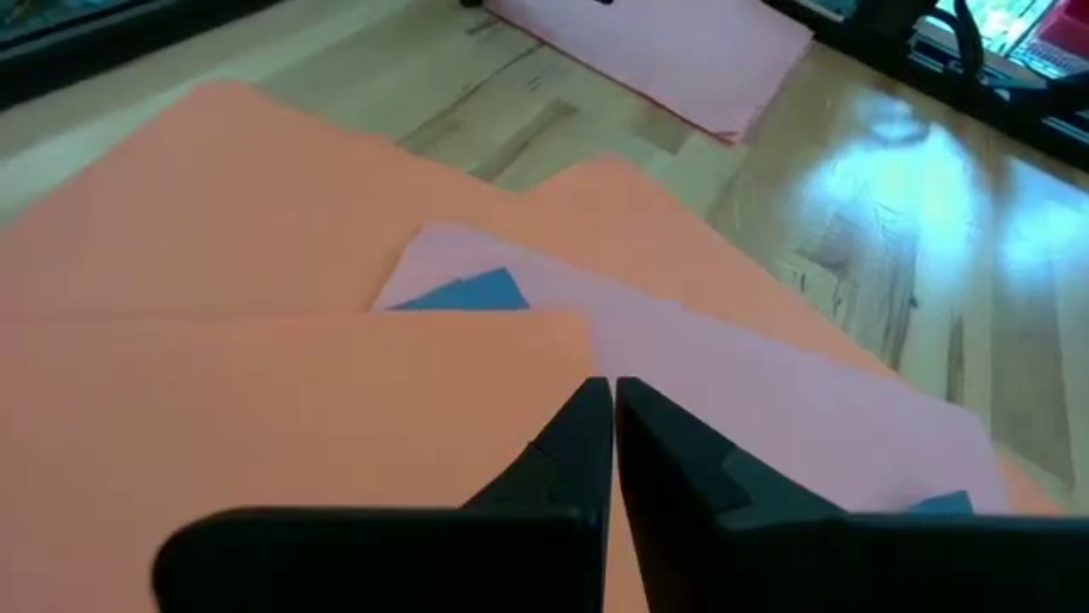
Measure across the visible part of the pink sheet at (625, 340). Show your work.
Physical size ≈ 31.0 cm
Edges: (407, 248), (1008, 503)
Size in the image = √((1008 − 407)² + (503 − 248)²) = 653 px
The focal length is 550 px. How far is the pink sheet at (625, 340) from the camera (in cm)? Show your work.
Depth = focal length × physical size / size in the image = 550 × 31.0 / 653 = 26.1 cm
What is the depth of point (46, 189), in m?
0.24
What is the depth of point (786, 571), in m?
0.04
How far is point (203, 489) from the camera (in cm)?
18.4
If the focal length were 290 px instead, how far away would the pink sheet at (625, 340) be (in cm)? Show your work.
Depth = focal length × physical size / size in the image = 290 × 31.0 / 653 = 13.8 cm
